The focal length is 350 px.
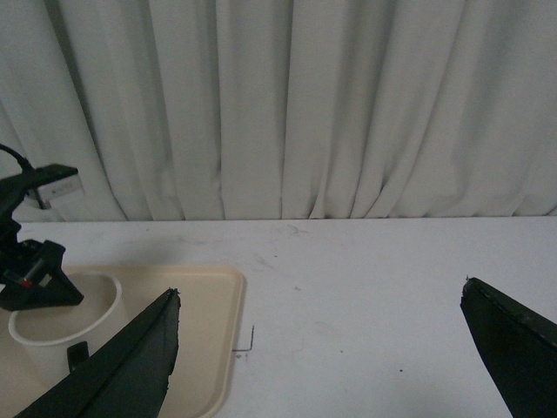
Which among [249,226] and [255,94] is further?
[249,226]

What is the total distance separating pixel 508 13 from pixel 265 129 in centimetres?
34.4

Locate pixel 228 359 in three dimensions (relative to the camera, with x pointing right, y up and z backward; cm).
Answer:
(-5.3, -15.4, -36.3)

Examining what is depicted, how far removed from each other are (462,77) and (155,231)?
1.735ft

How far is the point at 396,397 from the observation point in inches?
13.39

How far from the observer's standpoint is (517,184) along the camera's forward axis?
22.70 inches

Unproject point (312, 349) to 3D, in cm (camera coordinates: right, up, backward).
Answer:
(3.7, -15.4, -38.9)

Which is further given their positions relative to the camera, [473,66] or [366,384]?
[473,66]

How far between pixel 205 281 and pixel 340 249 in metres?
0.21

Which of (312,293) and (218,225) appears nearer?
(312,293)

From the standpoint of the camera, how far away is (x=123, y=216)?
24.22 inches

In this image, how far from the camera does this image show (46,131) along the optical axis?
0.51 meters

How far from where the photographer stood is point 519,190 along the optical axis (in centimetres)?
58.5

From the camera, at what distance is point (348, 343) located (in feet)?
1.30

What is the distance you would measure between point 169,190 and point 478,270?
0.50 metres

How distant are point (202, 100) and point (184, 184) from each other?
0.14m

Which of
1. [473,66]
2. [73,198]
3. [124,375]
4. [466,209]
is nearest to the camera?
[124,375]

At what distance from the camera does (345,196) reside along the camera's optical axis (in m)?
0.59

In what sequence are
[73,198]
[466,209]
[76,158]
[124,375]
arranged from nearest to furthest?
[124,375], [73,198], [76,158], [466,209]

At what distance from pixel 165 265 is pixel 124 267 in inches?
2.43

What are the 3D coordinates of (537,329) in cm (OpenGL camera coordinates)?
(5.5, -2.5, -7.3)

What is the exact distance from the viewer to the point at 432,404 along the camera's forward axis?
33.4 centimetres

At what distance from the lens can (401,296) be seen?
0.46 meters
